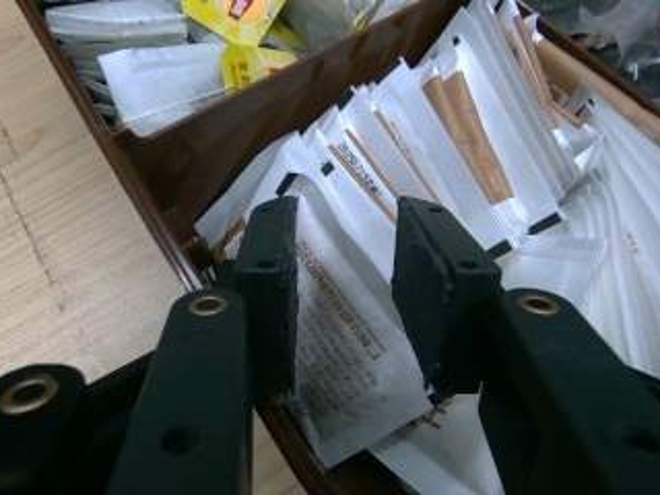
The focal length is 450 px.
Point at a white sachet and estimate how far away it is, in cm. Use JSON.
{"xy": [166, 81], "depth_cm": 13.2}
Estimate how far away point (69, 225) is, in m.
0.163
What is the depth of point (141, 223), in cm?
16.4
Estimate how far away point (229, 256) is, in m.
0.133
